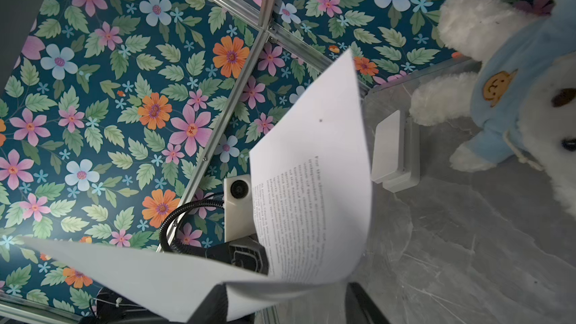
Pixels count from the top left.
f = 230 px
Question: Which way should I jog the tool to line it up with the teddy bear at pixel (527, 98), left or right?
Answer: Right.

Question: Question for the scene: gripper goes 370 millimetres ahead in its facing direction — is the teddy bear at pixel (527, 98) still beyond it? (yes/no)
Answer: No.

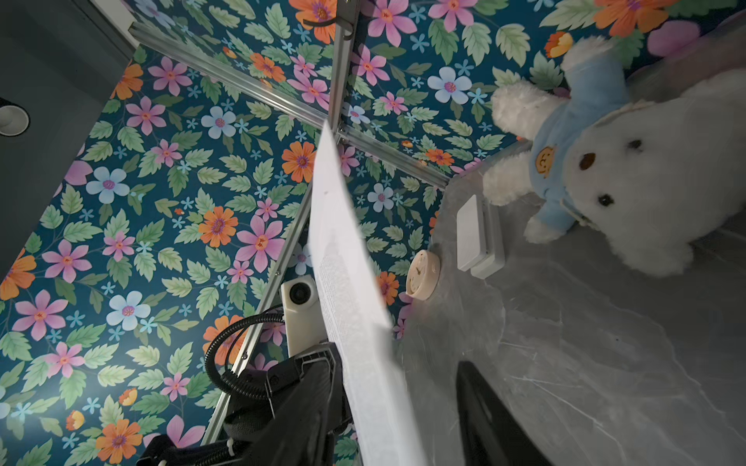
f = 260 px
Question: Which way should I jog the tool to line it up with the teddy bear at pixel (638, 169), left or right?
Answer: Right.

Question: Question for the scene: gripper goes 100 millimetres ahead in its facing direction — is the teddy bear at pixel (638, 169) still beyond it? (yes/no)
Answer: Yes.

